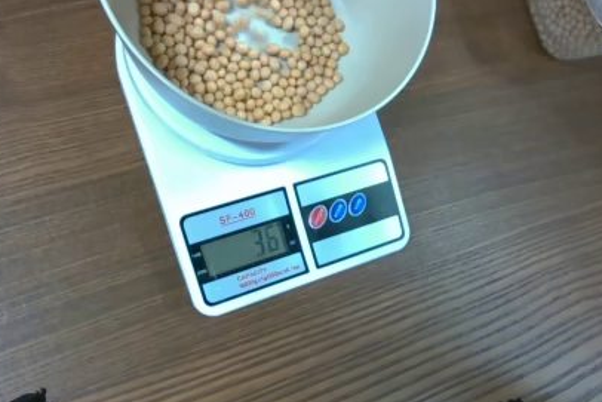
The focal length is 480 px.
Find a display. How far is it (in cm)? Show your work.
Location: (245, 249)
Edge pixels: (206, 262), (284, 235)
Apparent size = sqrt((284 - 206)^2 + (262 - 235)^2) = 83 px
Physical size ≈ 5.0 cm
Depth = focal length * physical size / apparent size = 480 * 5.0 / 83 = 28.9 cm
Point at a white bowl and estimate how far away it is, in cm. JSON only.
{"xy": [386, 12], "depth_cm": 27.1}
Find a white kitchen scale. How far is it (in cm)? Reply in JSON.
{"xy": [283, 212], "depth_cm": 29.6}
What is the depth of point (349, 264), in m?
0.31
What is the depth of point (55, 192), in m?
0.28
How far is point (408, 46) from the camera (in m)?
0.25
